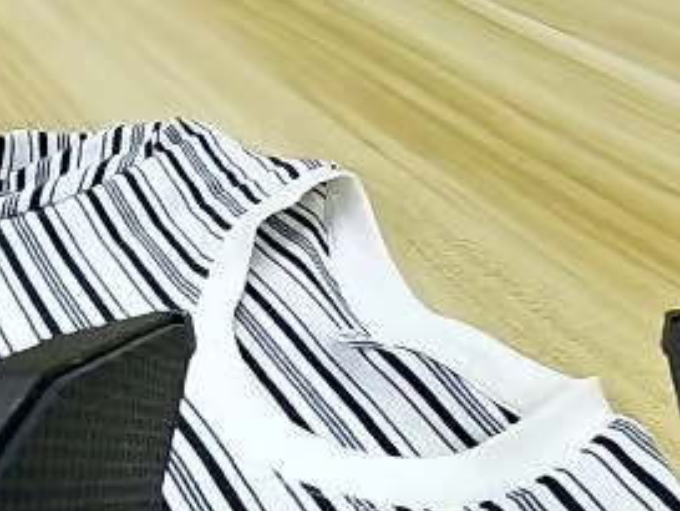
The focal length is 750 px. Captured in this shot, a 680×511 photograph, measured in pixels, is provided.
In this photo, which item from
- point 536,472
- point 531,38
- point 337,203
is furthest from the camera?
point 531,38

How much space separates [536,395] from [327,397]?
64mm

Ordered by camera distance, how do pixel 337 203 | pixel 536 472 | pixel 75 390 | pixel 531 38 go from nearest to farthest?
pixel 75 390
pixel 536 472
pixel 337 203
pixel 531 38

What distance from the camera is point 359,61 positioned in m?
0.41

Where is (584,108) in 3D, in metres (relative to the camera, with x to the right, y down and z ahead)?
(0.117, -0.071, 0.352)

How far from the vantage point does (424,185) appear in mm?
317

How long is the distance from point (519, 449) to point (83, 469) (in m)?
0.14

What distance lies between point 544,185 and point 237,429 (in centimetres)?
16.3

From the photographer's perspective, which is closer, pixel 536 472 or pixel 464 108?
pixel 536 472

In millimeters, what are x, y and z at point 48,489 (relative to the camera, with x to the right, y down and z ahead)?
(-27, 22, 74)

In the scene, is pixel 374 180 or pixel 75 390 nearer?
pixel 75 390

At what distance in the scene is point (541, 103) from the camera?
1.180 ft

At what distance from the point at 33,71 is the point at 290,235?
0.709 ft

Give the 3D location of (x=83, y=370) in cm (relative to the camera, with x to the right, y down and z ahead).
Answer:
(-2.6, 1.2, 8.1)

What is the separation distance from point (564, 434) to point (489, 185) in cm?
13.9

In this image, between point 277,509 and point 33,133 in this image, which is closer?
point 277,509

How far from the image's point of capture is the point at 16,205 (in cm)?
32.1

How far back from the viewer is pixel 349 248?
0.28m

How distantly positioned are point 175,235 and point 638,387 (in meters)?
0.18

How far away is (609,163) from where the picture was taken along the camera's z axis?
31.6cm

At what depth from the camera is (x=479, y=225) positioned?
29.4cm

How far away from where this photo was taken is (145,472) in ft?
0.30

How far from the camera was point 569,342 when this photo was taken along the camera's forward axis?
24.2 centimetres
